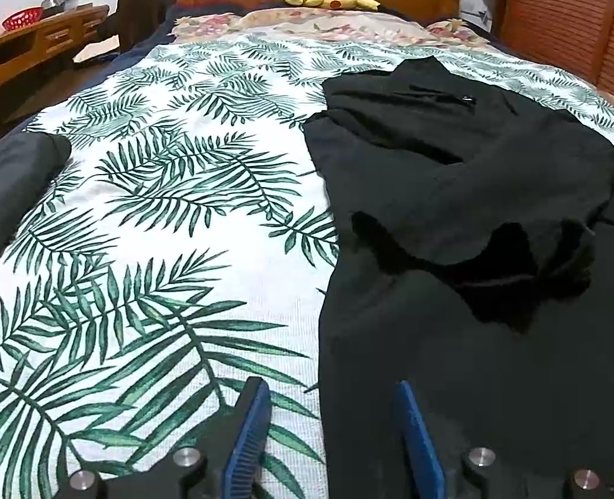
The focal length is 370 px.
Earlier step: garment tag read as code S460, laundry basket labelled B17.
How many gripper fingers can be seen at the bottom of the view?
Two
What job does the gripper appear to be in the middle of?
It seems to be folding or arranging a dark garment on a bed.
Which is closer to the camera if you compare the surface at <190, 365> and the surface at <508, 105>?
the surface at <190, 365>
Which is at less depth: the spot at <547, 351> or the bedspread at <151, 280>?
the spot at <547, 351>
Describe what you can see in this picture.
A piece of black clothing lies partly bunched up on a bed with a white and green leaf-print cover, with two blue-lined gripper fingers in the foreground.
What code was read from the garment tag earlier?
S460
